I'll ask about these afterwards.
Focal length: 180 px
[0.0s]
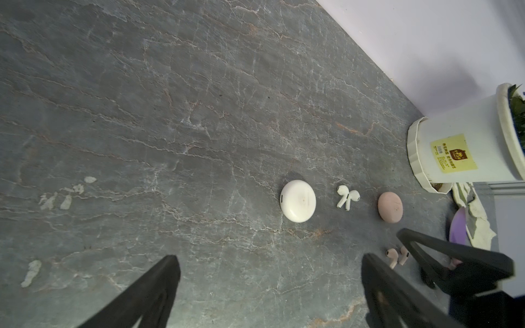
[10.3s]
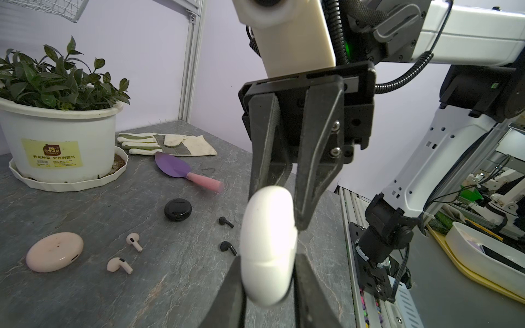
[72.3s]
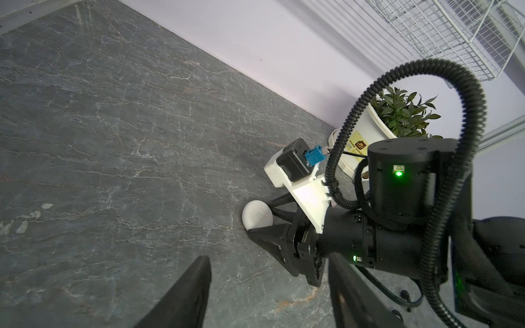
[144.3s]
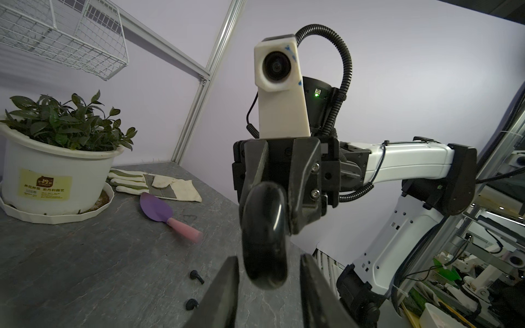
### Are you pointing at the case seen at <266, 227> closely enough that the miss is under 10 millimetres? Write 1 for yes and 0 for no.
0

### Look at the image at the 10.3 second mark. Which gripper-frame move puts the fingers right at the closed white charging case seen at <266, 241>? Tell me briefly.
Move 1 millimetre right, 32 millimetres up and 12 millimetres back.

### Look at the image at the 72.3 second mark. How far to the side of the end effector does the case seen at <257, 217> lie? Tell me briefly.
Just about 10 millimetres left.

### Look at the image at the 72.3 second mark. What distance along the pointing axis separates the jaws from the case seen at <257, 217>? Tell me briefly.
Approximately 149 millimetres.

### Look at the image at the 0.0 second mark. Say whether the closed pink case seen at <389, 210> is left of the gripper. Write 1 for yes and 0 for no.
0

